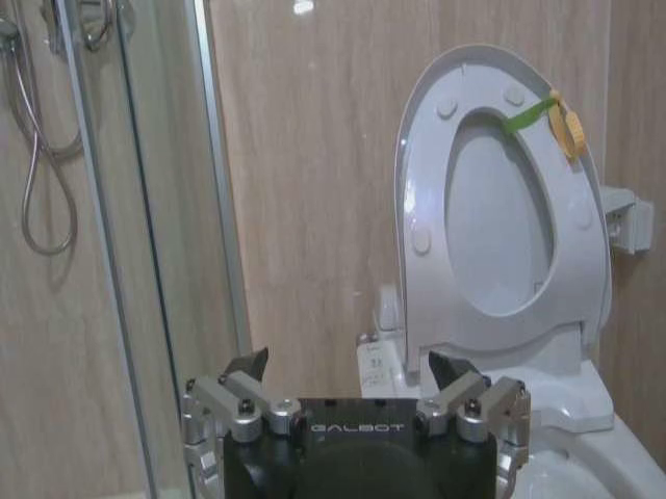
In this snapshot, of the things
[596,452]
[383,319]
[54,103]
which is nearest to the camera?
[596,452]

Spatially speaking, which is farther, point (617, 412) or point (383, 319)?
point (617, 412)

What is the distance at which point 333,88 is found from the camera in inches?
36.41

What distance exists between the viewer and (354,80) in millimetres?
923

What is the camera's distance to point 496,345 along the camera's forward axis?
652 millimetres

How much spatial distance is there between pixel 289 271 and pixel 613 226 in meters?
0.893

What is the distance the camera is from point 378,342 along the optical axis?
773 millimetres

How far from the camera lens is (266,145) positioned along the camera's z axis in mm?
947

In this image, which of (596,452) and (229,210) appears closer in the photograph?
(596,452)

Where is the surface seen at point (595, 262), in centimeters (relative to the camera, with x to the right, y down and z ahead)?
(47.4, 1.4, 61.0)

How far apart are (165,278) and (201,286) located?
194mm

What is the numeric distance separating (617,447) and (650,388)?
454 mm

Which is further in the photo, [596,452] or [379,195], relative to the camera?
[379,195]

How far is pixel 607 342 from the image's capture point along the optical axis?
101.7 centimetres

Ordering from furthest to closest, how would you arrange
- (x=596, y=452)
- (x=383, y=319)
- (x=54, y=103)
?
(x=54, y=103) > (x=383, y=319) > (x=596, y=452)

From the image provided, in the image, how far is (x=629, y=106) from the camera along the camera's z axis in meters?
0.882

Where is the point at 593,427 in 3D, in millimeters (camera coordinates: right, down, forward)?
(481, 246, 623)

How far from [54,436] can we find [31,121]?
0.710m

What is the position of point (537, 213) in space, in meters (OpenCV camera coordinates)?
(0.404, -0.058, 0.673)

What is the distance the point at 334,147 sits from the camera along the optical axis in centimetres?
94.9

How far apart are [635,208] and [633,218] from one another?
2.0 centimetres

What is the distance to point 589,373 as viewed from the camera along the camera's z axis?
2.204 feet

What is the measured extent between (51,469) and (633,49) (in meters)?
1.895
